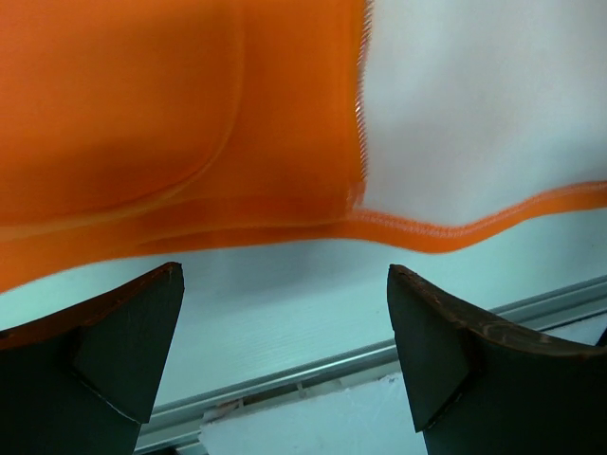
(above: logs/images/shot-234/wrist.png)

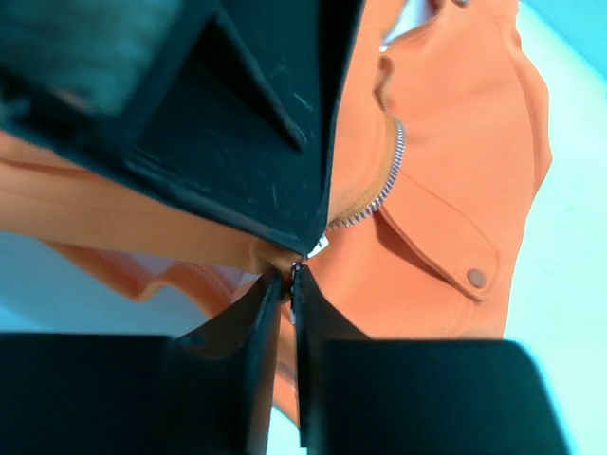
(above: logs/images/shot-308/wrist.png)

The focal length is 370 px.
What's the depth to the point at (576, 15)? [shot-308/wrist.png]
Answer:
Approximately 549 millimetres
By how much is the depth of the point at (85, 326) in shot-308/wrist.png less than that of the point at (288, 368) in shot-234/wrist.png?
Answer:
52 millimetres
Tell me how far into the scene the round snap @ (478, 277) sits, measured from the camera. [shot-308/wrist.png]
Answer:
Approximately 286 millimetres
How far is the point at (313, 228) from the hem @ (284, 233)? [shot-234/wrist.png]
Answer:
Approximately 16 millimetres
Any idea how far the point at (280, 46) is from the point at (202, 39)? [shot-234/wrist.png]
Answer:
Approximately 29 millimetres
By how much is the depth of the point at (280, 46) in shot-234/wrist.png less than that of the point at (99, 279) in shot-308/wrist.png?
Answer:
95 millimetres
